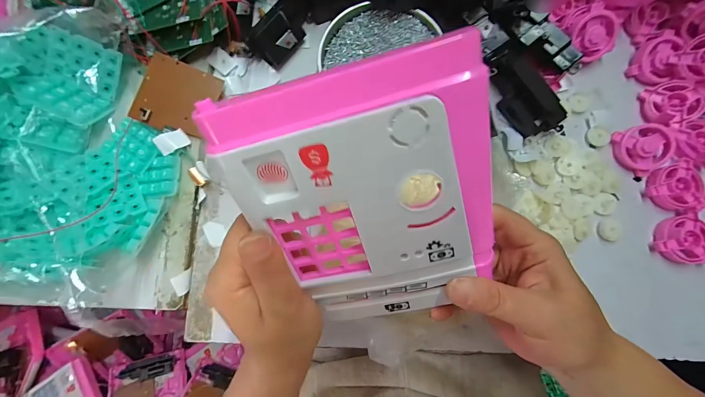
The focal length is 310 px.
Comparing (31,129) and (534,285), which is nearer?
(534,285)

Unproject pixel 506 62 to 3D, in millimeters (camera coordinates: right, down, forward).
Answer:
(160, -141, 319)

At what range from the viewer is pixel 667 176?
0.326m

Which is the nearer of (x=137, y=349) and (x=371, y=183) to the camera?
(x=371, y=183)

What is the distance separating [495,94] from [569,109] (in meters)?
0.089

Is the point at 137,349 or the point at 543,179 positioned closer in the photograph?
the point at 543,179

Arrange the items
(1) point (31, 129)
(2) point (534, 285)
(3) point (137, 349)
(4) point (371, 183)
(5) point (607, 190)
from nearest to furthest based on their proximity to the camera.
(4) point (371, 183), (2) point (534, 285), (1) point (31, 129), (5) point (607, 190), (3) point (137, 349)

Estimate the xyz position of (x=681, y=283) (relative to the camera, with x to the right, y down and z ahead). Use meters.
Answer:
(0.346, 0.089, 0.323)

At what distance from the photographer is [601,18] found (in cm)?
32.0

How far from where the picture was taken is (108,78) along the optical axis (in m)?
0.319

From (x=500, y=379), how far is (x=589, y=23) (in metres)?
0.402

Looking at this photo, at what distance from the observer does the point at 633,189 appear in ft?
1.112

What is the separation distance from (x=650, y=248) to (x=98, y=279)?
571 mm

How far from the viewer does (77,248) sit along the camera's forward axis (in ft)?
0.859

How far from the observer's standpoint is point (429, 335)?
0.969 ft

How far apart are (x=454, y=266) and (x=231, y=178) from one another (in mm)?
137

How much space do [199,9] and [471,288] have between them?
1.170ft

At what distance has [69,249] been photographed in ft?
0.853

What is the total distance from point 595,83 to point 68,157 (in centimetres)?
56.6

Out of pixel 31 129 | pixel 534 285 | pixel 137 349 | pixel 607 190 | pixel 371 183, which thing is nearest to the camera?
pixel 371 183

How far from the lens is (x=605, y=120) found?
344mm

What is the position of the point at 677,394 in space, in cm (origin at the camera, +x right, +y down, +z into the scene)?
(23.0, 13.9, 21.8)

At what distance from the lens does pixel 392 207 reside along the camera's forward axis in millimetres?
157
